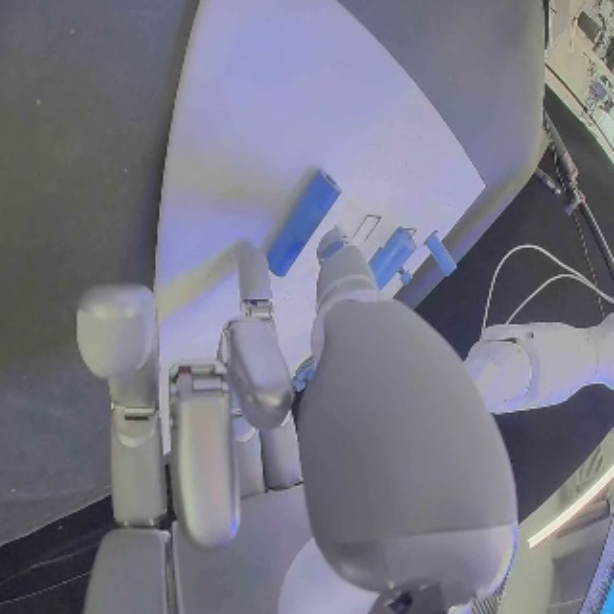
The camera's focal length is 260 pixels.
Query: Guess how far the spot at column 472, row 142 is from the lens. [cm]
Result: Approximately 19.8 cm.
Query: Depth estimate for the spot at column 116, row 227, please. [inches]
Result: The camera is 3.2 in from the spot at column 116, row 227.
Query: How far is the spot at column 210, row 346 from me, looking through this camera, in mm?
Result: Approximately 180 mm.
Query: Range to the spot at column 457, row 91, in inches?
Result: Estimated at 5.3 in.
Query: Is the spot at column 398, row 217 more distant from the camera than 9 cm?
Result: yes
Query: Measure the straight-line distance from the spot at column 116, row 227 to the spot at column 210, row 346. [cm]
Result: Approximately 11.0 cm.
